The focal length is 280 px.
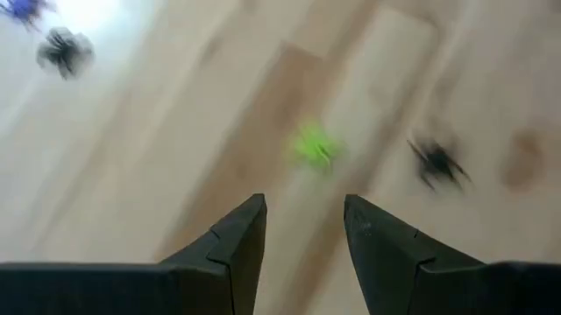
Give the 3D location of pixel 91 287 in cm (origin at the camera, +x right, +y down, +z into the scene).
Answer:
(-2.3, 1.6, 3.4)

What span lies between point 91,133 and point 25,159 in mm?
46

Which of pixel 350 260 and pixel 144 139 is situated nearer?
pixel 350 260

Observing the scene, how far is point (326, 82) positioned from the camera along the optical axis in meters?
0.171

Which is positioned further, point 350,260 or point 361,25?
point 361,25

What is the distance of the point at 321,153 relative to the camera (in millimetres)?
162

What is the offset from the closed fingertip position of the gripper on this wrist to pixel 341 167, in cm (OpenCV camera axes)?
(2.3, -1.5, 5.1)

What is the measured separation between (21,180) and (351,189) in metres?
0.203

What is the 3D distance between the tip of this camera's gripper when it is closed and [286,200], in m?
0.051

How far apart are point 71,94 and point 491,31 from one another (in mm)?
267

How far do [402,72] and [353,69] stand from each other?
29mm

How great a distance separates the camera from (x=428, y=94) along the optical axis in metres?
0.164

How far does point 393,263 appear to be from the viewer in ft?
0.224

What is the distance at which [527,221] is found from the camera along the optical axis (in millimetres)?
146

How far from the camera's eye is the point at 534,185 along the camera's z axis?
14.9cm

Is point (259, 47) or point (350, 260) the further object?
point (259, 47)

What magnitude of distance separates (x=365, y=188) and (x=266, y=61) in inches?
3.85

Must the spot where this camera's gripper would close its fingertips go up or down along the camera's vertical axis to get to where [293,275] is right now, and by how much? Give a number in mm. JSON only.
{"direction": "down", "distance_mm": 43}

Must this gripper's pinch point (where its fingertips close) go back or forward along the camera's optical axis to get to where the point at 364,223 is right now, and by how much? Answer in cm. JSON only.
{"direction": "back", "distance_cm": 2.6}

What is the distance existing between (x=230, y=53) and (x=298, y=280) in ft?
0.465

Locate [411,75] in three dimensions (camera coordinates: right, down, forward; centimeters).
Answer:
(7.6, -5.0, 16.7)

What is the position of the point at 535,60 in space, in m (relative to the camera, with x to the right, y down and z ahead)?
(0.146, -0.057, 0.162)

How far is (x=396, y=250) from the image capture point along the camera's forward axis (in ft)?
0.218

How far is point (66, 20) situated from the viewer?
7.75 inches

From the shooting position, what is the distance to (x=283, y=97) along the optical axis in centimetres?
17.1
